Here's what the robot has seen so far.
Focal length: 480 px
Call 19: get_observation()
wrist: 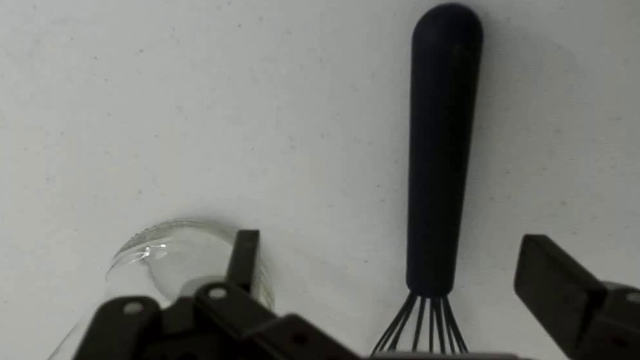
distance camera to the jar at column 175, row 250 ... 0.258 m
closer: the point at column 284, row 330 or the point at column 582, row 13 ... the point at column 284, row 330
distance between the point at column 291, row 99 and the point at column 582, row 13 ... 0.111 m
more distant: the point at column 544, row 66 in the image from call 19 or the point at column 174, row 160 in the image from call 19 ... the point at column 174, row 160 in the image from call 19
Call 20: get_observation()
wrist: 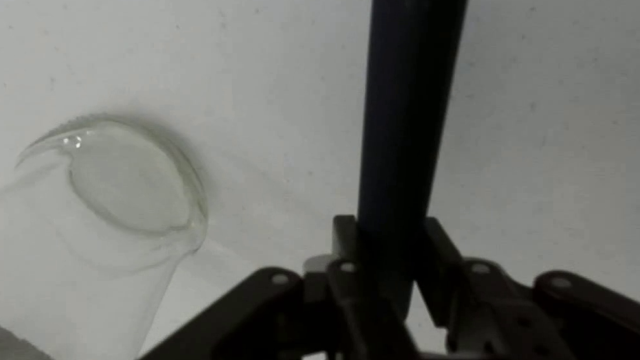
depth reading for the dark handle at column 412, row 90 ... 0.123 m
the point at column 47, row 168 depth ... 0.240 m
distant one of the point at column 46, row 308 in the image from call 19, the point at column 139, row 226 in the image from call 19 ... the point at column 46, row 308 in the image from call 19
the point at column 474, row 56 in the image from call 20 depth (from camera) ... 0.174 m
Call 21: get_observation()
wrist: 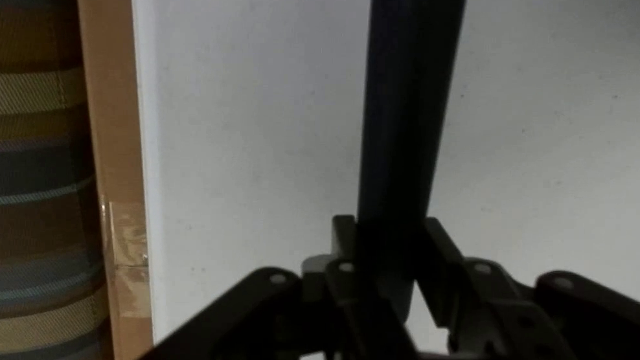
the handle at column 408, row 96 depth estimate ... 0.127 m
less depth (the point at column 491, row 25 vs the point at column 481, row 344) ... the point at column 481, row 344
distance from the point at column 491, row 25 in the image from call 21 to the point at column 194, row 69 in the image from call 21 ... 0.109 m
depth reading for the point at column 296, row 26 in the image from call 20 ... 0.179 m
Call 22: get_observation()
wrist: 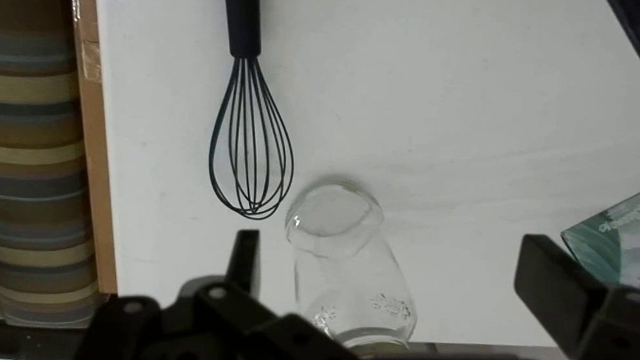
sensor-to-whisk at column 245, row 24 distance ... 0.328 m
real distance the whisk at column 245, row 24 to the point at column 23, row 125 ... 0.249 m
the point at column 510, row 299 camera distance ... 0.587 m
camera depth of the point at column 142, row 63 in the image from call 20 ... 0.199 m
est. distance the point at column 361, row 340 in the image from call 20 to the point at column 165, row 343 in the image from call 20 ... 0.039 m
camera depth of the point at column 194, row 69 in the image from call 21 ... 0.169 m
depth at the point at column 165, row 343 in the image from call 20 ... 0.093 m
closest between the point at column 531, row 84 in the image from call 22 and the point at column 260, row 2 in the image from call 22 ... the point at column 260, row 2 in the image from call 22
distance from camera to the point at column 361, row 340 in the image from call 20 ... 0.090 m
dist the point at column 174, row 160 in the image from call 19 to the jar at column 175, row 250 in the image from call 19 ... 0.056 m
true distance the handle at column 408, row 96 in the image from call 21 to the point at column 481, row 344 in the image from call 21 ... 0.064 m
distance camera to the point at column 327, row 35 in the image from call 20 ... 0.179 m
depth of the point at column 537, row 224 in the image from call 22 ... 0.509 m
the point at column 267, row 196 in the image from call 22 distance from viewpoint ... 0.440 m
